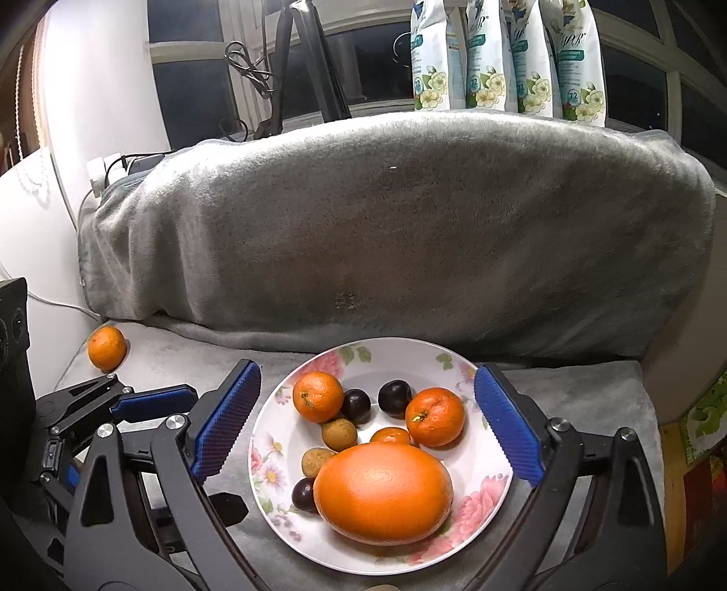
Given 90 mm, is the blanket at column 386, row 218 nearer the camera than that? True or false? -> false
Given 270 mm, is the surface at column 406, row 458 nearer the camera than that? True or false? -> true
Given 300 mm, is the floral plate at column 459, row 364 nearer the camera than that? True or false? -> true
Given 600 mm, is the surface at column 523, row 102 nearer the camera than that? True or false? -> true
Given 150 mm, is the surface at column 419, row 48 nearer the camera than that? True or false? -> false
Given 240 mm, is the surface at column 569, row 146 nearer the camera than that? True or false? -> true
